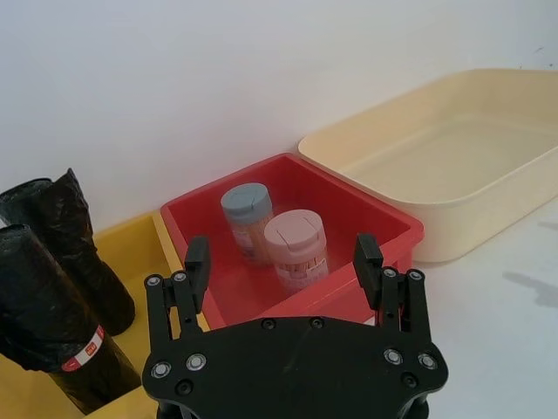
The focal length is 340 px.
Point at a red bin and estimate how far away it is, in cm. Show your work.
Pixel: (397, 230)
Endpoints: (172, 244), (423, 233)
Size in the image = √((423 − 172)² + (244 − 233)²) = 251 px
Physical size ≈ 21.6 cm
Depth = focal length × physical size / size in the image = 340 × 21.6 / 251 = 29.3 cm
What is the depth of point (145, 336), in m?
0.317
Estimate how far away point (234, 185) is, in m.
0.425
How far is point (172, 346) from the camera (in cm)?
10.9
